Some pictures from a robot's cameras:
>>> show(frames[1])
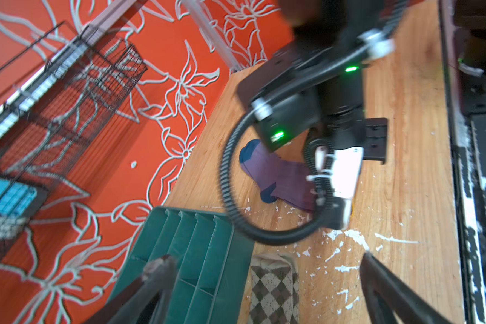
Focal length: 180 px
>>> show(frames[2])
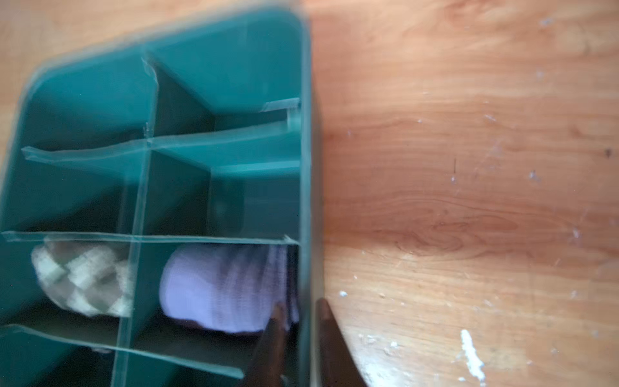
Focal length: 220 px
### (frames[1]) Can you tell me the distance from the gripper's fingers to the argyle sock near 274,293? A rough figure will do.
Approx. 26 centimetres.

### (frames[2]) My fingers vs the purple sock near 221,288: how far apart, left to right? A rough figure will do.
5 centimetres to the left.

